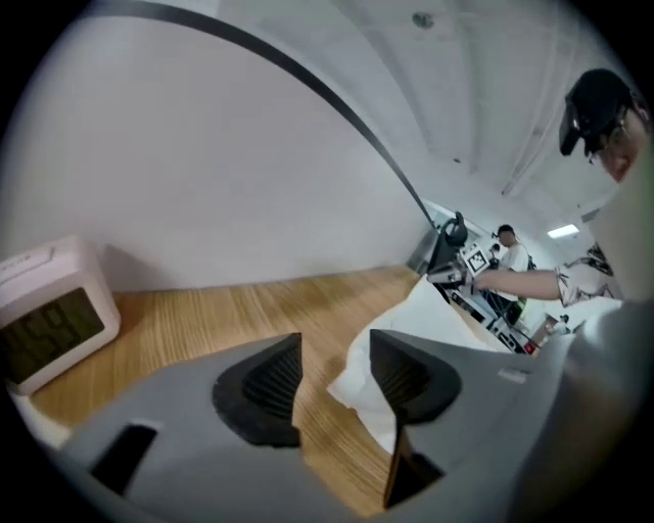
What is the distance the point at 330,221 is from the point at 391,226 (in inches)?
9.30

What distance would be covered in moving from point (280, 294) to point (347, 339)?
112 mm

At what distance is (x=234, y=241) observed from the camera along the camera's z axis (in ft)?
0.525

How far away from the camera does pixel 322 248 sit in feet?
0.889

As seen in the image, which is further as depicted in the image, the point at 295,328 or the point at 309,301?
the point at 309,301

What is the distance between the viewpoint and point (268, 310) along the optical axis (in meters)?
0.177

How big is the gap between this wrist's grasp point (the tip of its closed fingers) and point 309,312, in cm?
10.6

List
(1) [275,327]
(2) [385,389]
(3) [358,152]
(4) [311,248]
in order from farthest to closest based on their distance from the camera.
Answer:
(4) [311,248] → (3) [358,152] → (1) [275,327] → (2) [385,389]

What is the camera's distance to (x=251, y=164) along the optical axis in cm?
12.7

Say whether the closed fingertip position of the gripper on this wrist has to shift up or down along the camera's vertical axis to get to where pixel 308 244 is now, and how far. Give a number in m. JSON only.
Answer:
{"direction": "up", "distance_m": 0.075}

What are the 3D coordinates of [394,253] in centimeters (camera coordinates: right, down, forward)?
(23.8, -1.7, 56.0)

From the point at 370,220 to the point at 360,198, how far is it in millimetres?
73

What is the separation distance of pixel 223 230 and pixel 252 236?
0.117 ft

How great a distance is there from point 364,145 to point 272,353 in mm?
259

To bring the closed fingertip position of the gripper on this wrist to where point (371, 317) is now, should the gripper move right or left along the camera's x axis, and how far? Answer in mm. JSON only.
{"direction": "right", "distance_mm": 61}

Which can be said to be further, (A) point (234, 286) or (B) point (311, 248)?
(B) point (311, 248)

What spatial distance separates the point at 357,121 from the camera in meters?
0.162

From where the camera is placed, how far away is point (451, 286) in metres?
0.421

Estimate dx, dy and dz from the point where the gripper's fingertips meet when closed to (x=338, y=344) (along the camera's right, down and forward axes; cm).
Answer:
(0.0, 5.5, 6.8)

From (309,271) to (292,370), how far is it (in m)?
0.206

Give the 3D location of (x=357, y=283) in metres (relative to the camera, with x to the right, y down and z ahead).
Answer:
(0.056, 0.057, 0.339)

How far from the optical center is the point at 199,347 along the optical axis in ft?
0.330

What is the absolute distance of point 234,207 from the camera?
14.0cm

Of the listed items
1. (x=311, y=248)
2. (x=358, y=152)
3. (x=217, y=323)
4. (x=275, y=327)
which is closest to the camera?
(x=217, y=323)

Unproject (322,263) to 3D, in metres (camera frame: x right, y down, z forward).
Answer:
(-0.018, 0.009, 0.293)

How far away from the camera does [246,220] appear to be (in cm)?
15.7

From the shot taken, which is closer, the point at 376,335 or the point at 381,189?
the point at 376,335
